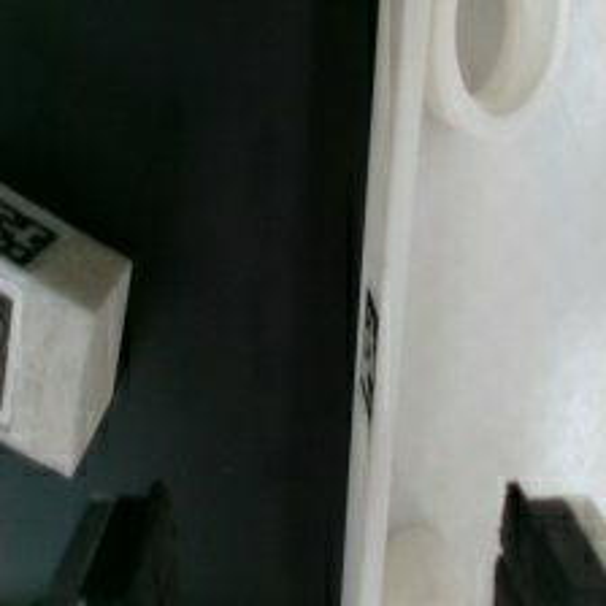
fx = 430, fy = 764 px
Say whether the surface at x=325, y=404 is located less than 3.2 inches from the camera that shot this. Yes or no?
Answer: No
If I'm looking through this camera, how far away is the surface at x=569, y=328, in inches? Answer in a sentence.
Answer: Its depth is about 6.0 inches.
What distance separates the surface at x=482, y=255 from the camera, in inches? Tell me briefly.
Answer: Looks like 5.8 inches.
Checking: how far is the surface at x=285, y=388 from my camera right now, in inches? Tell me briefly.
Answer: About 6.1 inches.
